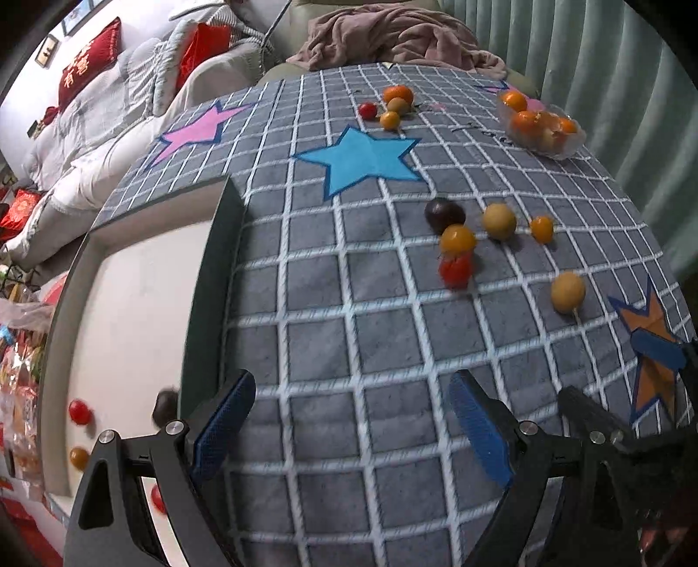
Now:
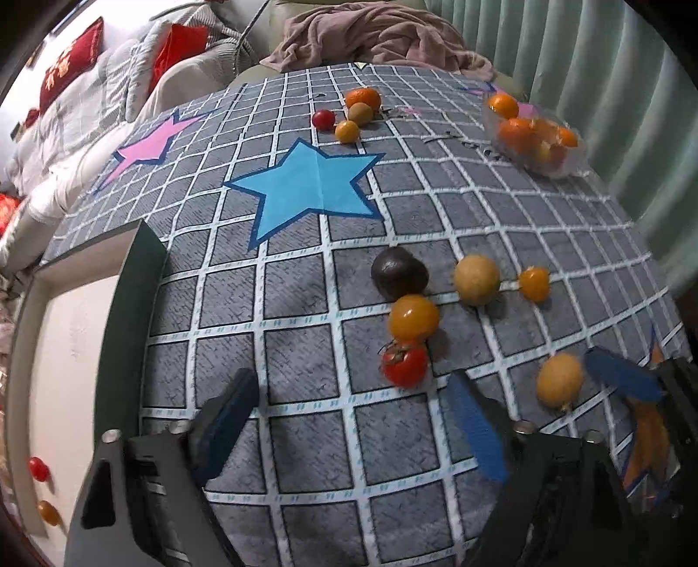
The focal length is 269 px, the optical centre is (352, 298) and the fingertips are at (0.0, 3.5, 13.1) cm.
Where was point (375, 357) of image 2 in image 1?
[432, 269]
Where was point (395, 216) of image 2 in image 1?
[436, 181]
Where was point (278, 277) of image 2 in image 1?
[354, 217]
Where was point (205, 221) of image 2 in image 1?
[280, 183]
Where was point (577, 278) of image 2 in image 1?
[577, 232]
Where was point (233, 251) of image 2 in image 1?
[310, 202]
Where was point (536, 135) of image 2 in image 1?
[541, 125]
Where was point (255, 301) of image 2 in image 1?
[336, 233]
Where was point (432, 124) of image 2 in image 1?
[456, 116]
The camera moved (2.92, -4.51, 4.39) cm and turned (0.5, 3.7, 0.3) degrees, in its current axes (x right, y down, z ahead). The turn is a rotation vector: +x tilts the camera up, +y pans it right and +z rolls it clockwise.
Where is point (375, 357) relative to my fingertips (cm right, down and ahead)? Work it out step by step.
Same point in image 1: (432, 269)
Lens distortion: small
Without the rotation = (432, 269) rotated by (-0.5, -3.7, -0.3) degrees = (413, 271)
Disparity in y = 271 - 357 = -86 px
Pixels from centre = 271 - 298 = -27 px
Depth = (focal length * move down - pixels from centre * move ahead) / disparity = (269 * (-4.51) - (-27) * 4.39) / (-86) = (-1213.19 - (-118.53)) / (-86) = -1094.66 / (-86) = 12.7 cm
Right of the camera = (x - centre x) * depth / focal length = (375 - 352) * 12.7 / 269 = 1.1 cm
Down from the camera = (y - centre y) * depth / focal length = (357 - 298) * 12.7 / 269 = 2.8 cm
From the fingertips = (right, down, depth) - fingertips = (1.1, 2.8, 12.7) - (0.0, 3.5, 13.1) = (1.1, -0.7, -0.4) cm
Between the fingers? yes
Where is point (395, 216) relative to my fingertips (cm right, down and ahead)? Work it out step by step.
Same point in image 1: (436, 181)
Lens distortion: too large to triangulate
Depth by eye: about 16.7 cm
Right of the camera: about 2.8 cm
Down from the camera: about -5.3 cm
From the fingertips = (right, down, depth) - fingertips = (2.8, -5.3, 16.7) - (0.0, 3.5, 13.1) = (2.8, -8.8, 3.6) cm
Between the fingers? no
